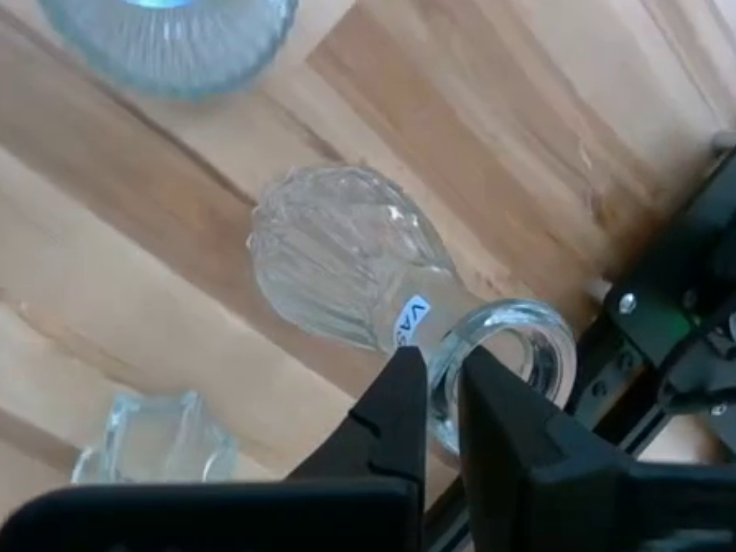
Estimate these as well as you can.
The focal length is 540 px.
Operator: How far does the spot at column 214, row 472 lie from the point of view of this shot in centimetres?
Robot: It's roughly 26 centimeters from the lens.
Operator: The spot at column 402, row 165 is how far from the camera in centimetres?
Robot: It's 24 centimeters away.
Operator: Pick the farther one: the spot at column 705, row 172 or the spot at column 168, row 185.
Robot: The spot at column 705, row 172.
